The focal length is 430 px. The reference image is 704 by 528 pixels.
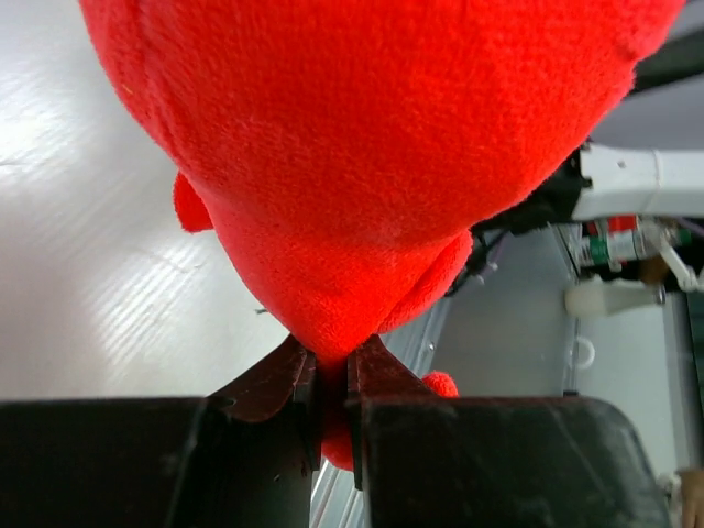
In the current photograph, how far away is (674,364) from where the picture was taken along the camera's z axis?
2246 millimetres

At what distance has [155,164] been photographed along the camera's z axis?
251 millimetres

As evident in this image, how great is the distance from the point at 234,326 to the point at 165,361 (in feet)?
0.164

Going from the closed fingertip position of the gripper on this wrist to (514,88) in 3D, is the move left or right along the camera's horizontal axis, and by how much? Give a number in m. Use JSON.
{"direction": "right", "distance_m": 0.027}

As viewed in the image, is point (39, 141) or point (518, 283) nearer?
point (39, 141)

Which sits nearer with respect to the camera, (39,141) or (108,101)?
(39,141)

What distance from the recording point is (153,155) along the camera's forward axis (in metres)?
0.250

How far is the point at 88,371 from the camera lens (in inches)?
8.23

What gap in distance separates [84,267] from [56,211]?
3.0 centimetres

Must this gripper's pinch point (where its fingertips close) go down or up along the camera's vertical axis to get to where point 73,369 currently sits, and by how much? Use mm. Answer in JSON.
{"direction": "down", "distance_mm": 31}

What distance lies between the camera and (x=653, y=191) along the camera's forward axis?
0.412 metres

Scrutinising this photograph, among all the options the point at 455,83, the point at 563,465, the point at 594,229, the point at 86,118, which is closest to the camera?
the point at 563,465

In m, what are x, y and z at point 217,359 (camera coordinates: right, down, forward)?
(-0.085, 0.055, 0.265)

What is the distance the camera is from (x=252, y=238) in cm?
7.8

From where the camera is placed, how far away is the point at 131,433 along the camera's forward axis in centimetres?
3.2

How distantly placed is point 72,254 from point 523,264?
2.232ft

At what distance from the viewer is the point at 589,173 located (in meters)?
0.425

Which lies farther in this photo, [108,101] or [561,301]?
[561,301]

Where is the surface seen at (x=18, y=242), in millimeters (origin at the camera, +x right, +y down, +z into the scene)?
(-154, -13, 194)

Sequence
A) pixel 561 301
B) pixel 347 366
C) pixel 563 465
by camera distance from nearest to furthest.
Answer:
pixel 563 465 → pixel 347 366 → pixel 561 301

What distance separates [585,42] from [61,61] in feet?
0.838

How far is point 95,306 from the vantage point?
0.216 meters

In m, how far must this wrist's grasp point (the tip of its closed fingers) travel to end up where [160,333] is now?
0.138

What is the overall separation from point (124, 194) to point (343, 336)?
193 millimetres

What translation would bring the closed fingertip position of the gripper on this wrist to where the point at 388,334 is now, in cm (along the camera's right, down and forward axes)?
(3.7, 4.4, 25.5)

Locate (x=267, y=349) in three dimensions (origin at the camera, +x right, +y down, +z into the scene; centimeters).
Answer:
(-6.0, 5.4, 29.5)

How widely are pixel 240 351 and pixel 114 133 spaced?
0.147 m
